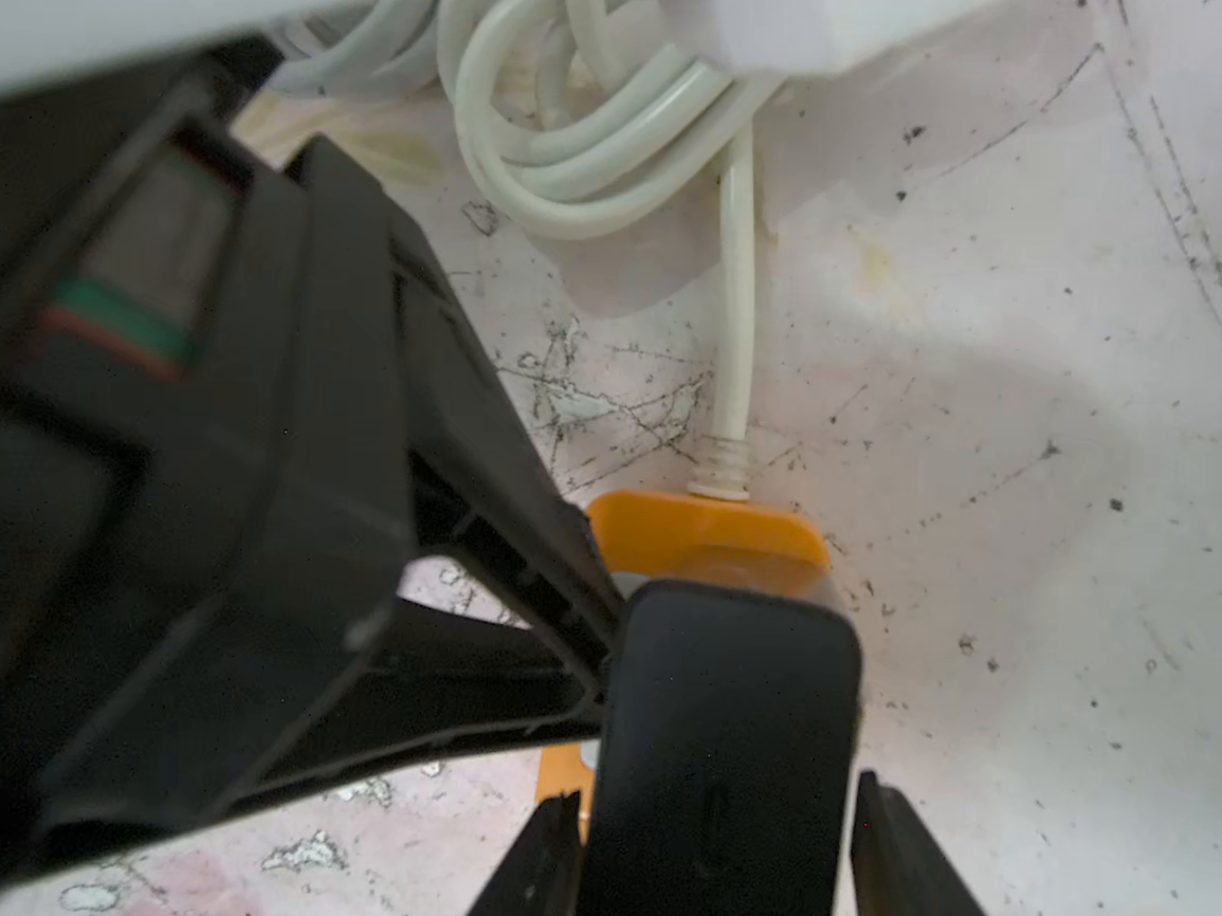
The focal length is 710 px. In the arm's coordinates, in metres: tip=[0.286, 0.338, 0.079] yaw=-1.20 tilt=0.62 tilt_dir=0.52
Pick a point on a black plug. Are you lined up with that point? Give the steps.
Black plug: at (716, 818)
Going straight down, the gripper lands at: (714, 835)
Offset right in the picture ≈ 0.001 m
Offset up in the picture ≈ 0.006 m
Picture right, in the arm's axes = (cos(yaw), sin(yaw)) = (cos(-1.20), sin(-1.20)) = (0.362, -0.932)
Picture up, in the arm's axes = (-sin(yaw), cos(yaw)) = (0.932, 0.362)
Move = offset right × picture right + offset up × picture up = 0.001 × (0.362, -0.932) + 0.006 × (0.932, 0.362) = (0.006, 0.001) m
Target = tip + move = (0.286, 0.338) + (0.006, 0.001) = (0.292, 0.339) m
Length of the move = √(0.006² + 0.001²) = 0.006 m
Lined up (within 0.02 m)? 0.006 < 0.02, so yes
